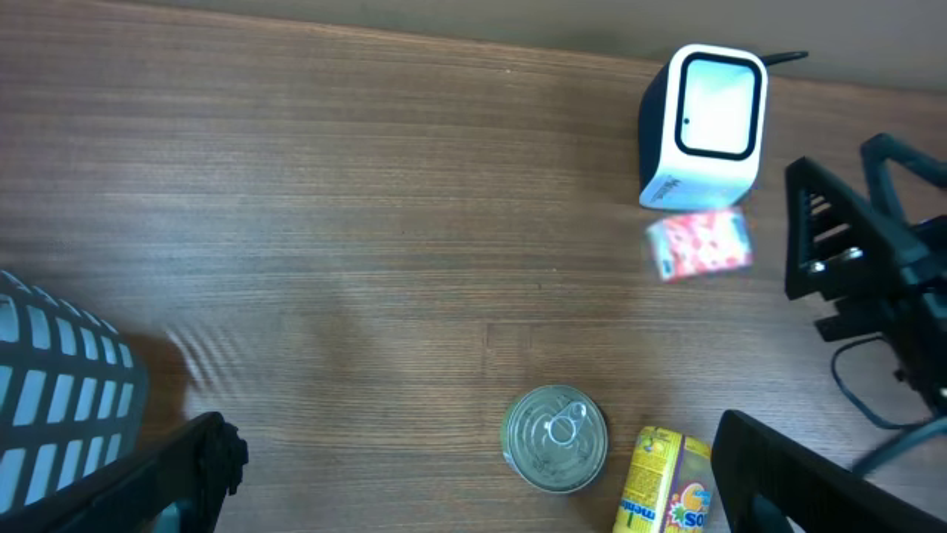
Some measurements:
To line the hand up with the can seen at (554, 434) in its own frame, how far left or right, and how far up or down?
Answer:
5.9 centimeters right, then 19.1 centimeters down
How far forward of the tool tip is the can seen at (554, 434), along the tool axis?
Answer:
19.0 centimeters
